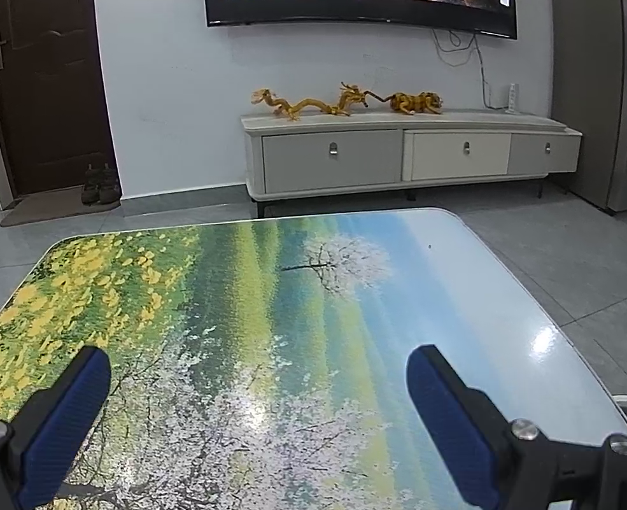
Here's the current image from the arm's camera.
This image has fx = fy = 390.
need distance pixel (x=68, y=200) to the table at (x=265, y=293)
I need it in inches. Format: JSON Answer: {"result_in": 81.9}
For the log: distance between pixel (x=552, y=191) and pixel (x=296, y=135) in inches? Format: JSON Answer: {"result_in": 61.9}
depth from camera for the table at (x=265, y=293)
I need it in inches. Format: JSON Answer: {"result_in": 15.1}
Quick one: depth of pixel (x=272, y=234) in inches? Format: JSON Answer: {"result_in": 19.5}
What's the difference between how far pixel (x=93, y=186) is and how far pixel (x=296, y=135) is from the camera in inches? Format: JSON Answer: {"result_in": 17.2}
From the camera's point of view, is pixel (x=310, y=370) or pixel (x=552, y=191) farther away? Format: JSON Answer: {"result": "pixel (x=552, y=191)"}
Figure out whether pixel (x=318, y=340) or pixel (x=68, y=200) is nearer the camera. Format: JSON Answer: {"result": "pixel (x=318, y=340)"}
